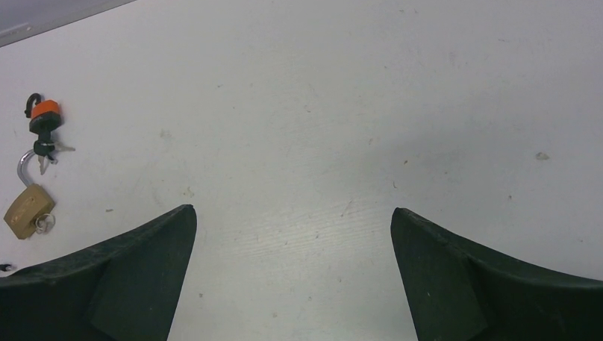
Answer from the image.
Work out how far point [144, 323] is from the camera's viewpoint. (in centimetres)
9.9 cm
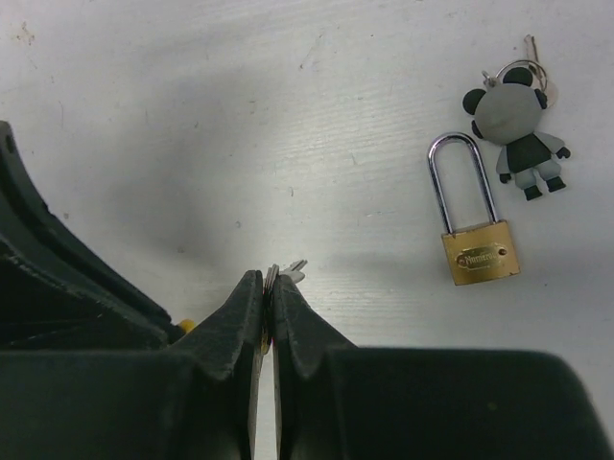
Work out how far point [106, 374] is from the camera's viewpoint. (in centimetres)
3.1 cm
